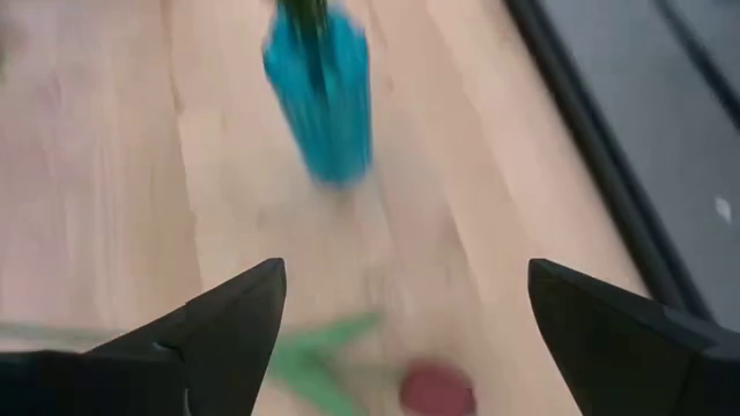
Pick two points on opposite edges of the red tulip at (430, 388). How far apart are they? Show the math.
Physical size ~ 4.3 cm
Edge pixels: (400, 388), (472, 388)
Size in pixels = 472 - 400 = 72 px
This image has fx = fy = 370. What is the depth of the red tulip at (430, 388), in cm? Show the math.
Depth = focal length * physical size / size in pixels = 370 * 4.3 / 72 = 22.1 cm
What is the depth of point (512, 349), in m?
0.248
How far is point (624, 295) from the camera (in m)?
0.081
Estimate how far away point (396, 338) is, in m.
0.251
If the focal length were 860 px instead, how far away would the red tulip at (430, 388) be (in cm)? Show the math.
Depth = focal length * physical size / size in pixels = 860 * 4.3 / 72 = 51.4 cm
